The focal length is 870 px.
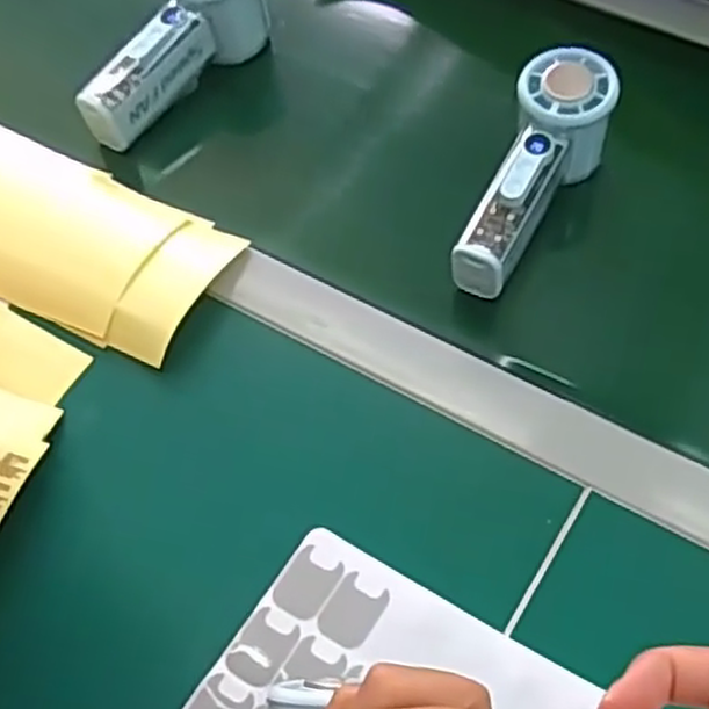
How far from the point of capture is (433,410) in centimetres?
47.5

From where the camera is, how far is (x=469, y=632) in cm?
39.1

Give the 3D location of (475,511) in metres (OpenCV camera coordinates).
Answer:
(0.064, 0.084, 0.442)

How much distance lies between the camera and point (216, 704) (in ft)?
1.26

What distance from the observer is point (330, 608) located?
15.96 inches

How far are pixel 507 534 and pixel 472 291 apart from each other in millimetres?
152

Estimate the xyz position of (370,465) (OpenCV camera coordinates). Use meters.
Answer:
(0.010, 0.062, 0.459)

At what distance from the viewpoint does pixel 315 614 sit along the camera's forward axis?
1.326 ft

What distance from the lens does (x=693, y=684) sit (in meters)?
0.22

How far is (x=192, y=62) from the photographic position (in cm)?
61.3

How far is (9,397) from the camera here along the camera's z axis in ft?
1.57

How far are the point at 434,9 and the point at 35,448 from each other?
0.56 meters

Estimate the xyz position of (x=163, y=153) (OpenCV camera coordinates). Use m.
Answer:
(-0.138, -0.142, 0.667)

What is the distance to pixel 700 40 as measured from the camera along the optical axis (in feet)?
2.22
